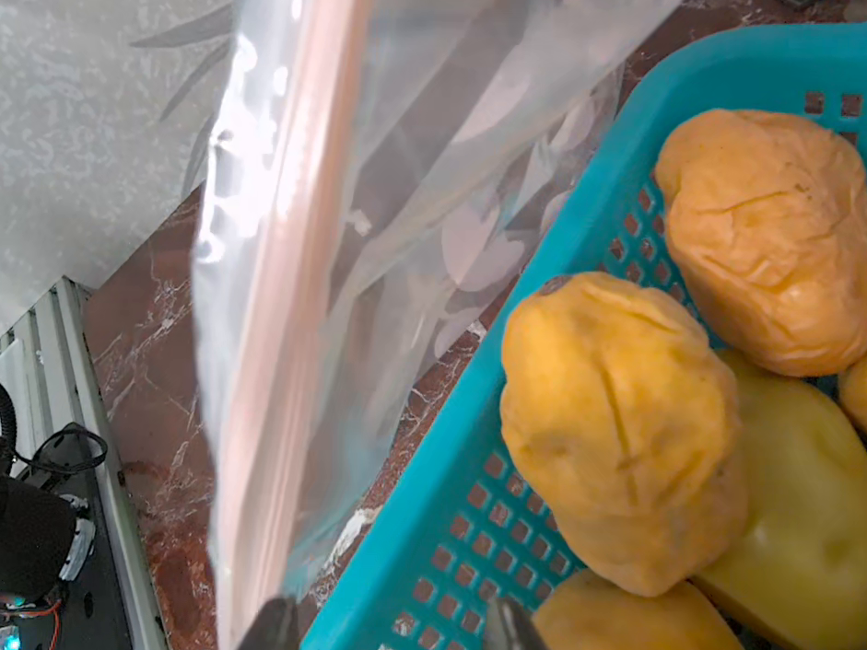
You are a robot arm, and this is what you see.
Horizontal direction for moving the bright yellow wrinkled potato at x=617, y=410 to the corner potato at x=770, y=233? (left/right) Right
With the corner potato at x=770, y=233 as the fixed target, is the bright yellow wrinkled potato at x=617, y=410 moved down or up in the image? Up
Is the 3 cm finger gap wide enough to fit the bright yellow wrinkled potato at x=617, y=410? No
